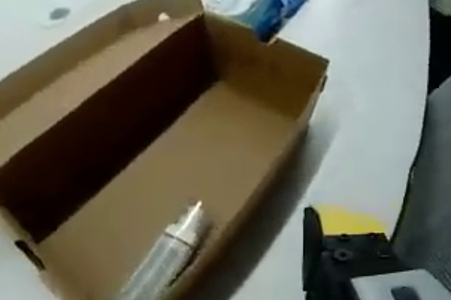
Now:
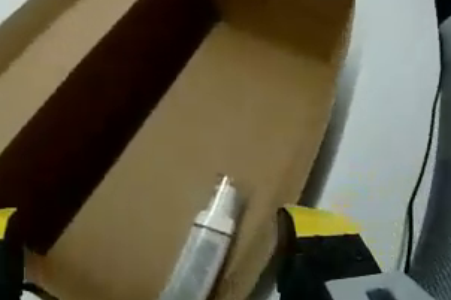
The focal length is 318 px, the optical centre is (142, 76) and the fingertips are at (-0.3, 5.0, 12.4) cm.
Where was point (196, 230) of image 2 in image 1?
[165, 238]
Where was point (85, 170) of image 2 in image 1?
[85, 181]
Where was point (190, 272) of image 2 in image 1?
[155, 270]
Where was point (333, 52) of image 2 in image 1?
[303, 111]
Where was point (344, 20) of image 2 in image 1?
[315, 83]
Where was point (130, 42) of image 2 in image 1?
[137, 86]
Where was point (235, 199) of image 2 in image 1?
[201, 219]
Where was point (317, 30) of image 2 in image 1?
[293, 92]
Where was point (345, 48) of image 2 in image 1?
[312, 108]
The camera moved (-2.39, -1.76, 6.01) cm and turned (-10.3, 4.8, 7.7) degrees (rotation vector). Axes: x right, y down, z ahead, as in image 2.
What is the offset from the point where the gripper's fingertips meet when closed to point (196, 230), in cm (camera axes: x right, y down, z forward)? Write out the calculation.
In image 1: (165, 238)
Lens distortion: noticeable, but triangulation still works here
Without the rotation = (165, 238) rotated by (10.3, -4.8, -7.7) degrees = (154, 169)
Disparity in y = 169 - 230 = -61 px
Pixels from centre = 169 - 76 = 93 px
Depth = (focal length * move down - pixels from centre * move ahead) / disparity = (318 * (-1.76) - 93 * 6.01) / (-61) = (-559.68 - 558.93) / (-61) = -1118.61 / (-61) = 18.3 cm
Right of the camera ~ 3.4 cm
Down from the camera ~ 9.7 cm
Offset = (right, down, depth) - fingertips = (3.4, 9.7, 18.3) - (-0.3, 5.0, 12.4) = (3.7, 4.7, 5.9) cm
Is that point where the fingertips would close? no
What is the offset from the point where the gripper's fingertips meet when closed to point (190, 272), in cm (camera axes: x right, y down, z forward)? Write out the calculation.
In image 1: (155, 270)
Lens distortion: noticeable, but triangulation still works here
Without the rotation = (155, 270) rotated by (10.3, -4.8, -7.7) degrees = (148, 197)
Disparity in y = 197 - 272 = -75 px
Pixels from centre = 197 - 76 = 121 px
Depth = (focal length * move down - pixels from centre * move ahead) / disparity = (318 * (-1.76) - 121 * 6.01) / (-75) = (-559.68 - 727.21) / (-75) = -1286.89 / (-75) = 17.2 cm
Right of the camera ~ 3.0 cm
Down from the camera ~ 12.4 cm
Offset = (right, down, depth) - fingertips = (3.0, 12.4, 17.2) - (-0.3, 5.0, 12.4) = (3.3, 7.4, 4.8) cm
Is that point where the fingertips would close? no
